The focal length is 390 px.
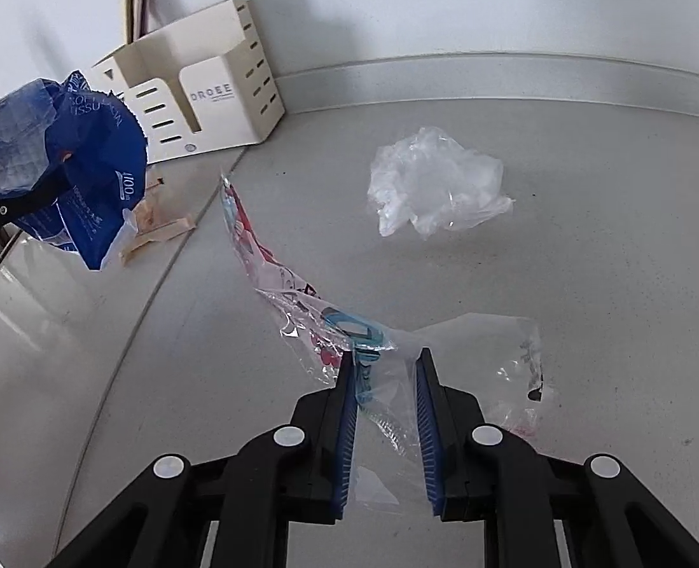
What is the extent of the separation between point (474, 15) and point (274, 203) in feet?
0.933

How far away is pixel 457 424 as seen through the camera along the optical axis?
0.089 metres

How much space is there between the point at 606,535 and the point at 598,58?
449 millimetres

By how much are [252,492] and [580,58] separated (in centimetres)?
45.8

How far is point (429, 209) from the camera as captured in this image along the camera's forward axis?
24.4cm

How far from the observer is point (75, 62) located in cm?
44.9

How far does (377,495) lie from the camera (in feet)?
0.583

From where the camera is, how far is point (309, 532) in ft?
0.567

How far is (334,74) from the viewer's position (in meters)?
0.409

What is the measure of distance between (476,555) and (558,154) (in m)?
0.317

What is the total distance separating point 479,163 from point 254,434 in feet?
0.760

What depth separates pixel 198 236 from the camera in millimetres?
345

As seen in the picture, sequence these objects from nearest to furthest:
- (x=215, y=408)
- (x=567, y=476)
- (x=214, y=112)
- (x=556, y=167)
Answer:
(x=567, y=476), (x=215, y=408), (x=556, y=167), (x=214, y=112)

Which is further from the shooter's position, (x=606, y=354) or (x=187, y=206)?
(x=187, y=206)

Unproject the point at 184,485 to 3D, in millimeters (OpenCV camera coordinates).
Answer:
(-33, 40, 66)

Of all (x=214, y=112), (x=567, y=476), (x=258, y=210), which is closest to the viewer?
(x=567, y=476)

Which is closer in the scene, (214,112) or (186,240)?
(186,240)

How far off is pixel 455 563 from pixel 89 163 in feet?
0.983

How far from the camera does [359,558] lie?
6.25 inches

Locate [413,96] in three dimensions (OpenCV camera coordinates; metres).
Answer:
(0.071, -0.214, 0.408)

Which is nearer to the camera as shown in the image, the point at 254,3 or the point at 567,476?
the point at 567,476

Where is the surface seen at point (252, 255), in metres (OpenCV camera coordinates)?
(-0.035, -0.010, 0.137)

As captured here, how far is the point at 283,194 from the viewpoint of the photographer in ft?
1.149
